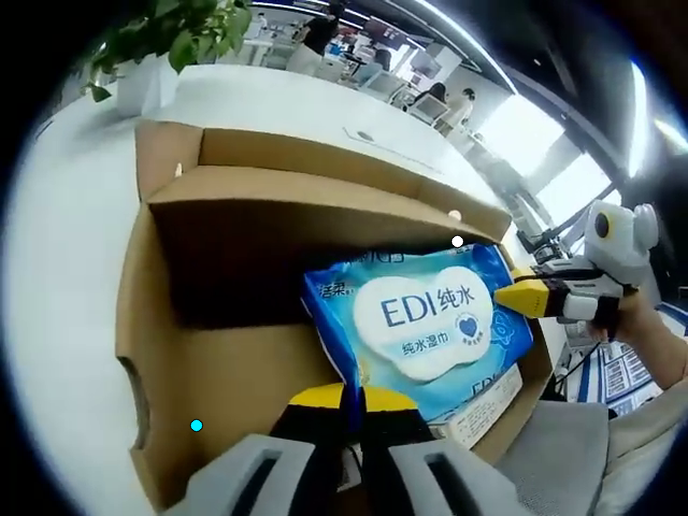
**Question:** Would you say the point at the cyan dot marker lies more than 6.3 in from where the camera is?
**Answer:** no

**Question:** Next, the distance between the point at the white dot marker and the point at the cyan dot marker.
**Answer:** approx 9.2 in

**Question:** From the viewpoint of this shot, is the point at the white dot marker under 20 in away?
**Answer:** yes

